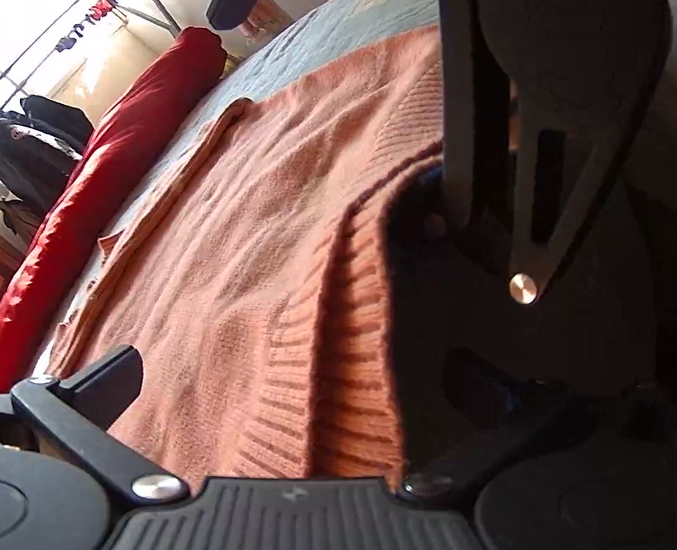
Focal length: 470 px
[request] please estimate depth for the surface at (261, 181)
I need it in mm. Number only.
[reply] 291
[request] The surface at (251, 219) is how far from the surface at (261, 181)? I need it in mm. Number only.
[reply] 33
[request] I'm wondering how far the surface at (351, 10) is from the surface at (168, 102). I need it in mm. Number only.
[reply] 596
